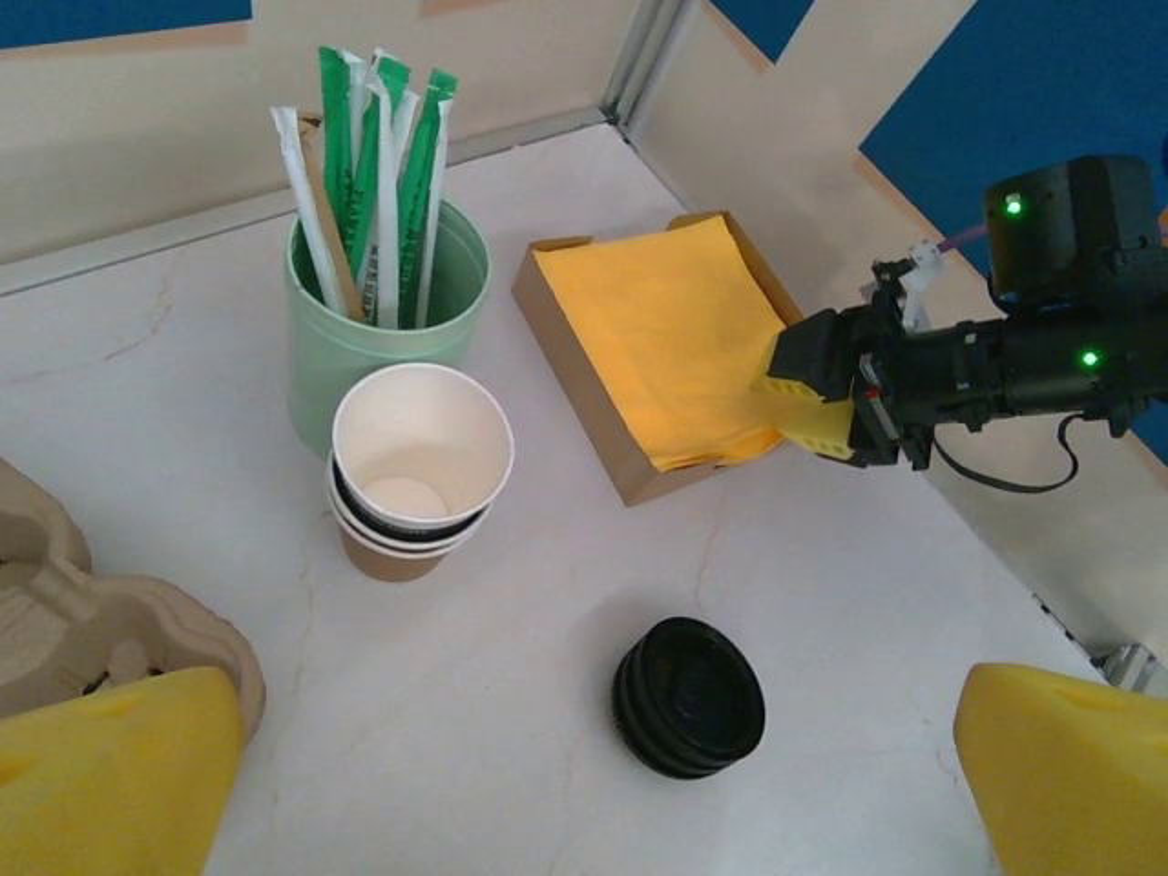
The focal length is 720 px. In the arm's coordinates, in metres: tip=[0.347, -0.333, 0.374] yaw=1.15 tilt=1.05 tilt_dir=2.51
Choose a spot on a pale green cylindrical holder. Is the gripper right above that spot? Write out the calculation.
Pale green cylindrical holder: at (334, 351)
Where the gripper would land: (372, 840)
Gap right in the image: about -0.061 m
Gap up in the image: about 0.209 m
Image right, in the arm's axes = (cos(yaw), sin(yaw)) = (cos(1.15), sin(1.15)) = (0.408, 0.913)
Image up, in the arm's axes = (-sin(yaw), cos(yaw)) = (-0.913, 0.408)
Move = gap right * image right + gap up * image up = -0.061 * (0.408, 0.913) + 0.209 * (-0.913, 0.408) = (-0.216, 0.030) m
New position = tip + move = (0.347, -0.333) + (-0.216, 0.030) = (0.131, -0.303) m
Distance to move = sqrt((-0.216)^2 + 0.030^2) = 0.218 m
Lined up (within 0.02 m)? 0.218 >= 0.02, so no
